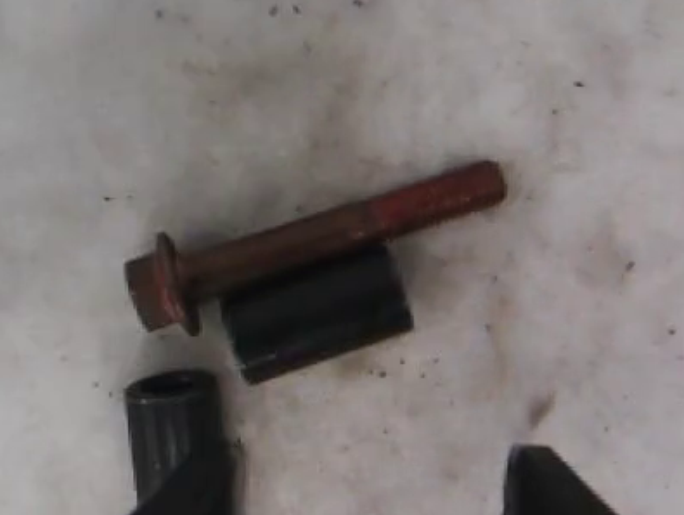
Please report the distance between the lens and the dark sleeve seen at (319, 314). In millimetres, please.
157 millimetres

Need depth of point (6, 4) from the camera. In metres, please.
0.163 metres

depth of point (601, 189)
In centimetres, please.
17.1 centimetres

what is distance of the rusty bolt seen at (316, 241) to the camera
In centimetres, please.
15.9 centimetres

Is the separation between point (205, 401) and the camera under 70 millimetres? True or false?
false

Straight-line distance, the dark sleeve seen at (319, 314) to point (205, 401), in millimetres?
27 millimetres

